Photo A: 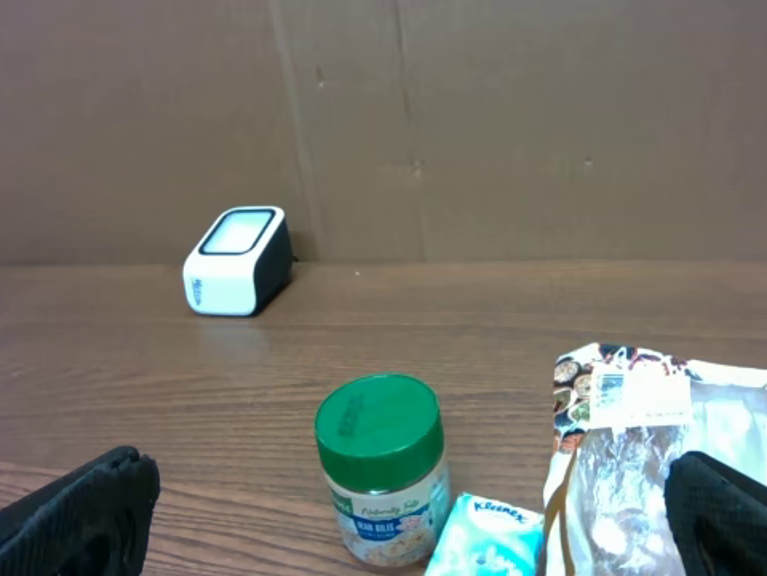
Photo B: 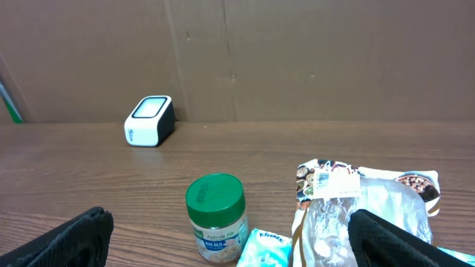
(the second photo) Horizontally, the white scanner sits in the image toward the left.
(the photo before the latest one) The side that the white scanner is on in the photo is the left.
